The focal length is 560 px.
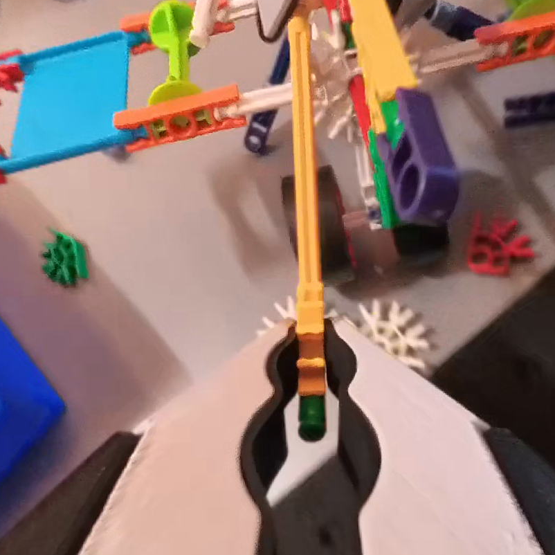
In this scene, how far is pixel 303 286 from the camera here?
13.8 centimetres

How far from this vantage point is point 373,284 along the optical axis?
0.230 m

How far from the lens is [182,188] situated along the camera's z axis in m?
0.290

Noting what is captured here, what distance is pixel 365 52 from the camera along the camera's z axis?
0.119 metres
